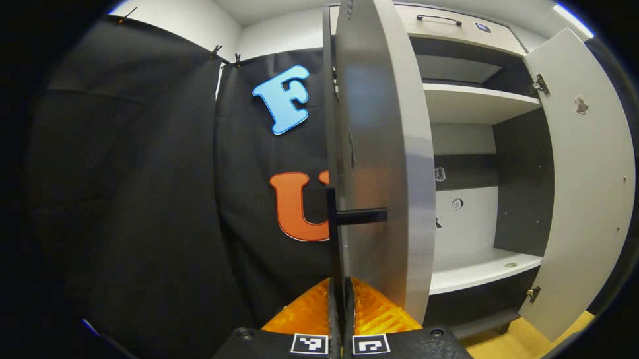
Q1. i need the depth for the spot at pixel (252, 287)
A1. Somewhere near 78.4 cm.

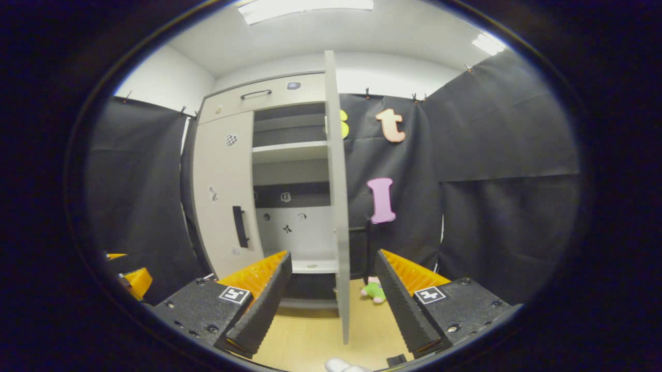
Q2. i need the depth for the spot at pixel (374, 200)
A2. Somewhere near 99.3 cm.

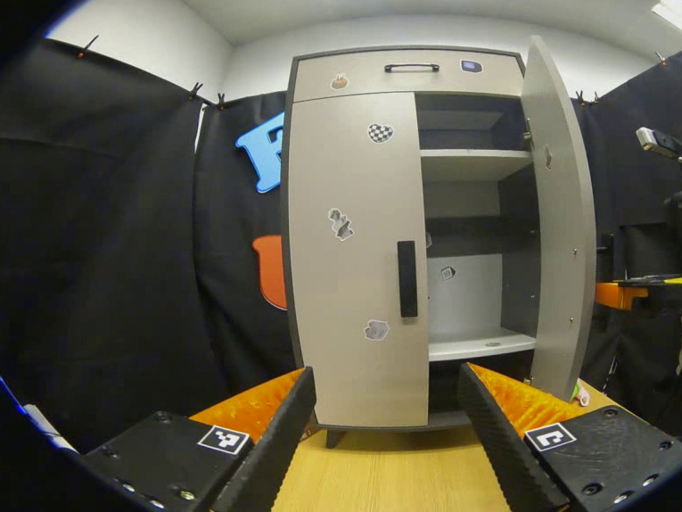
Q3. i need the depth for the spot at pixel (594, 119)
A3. Somewhere near 71.8 cm.

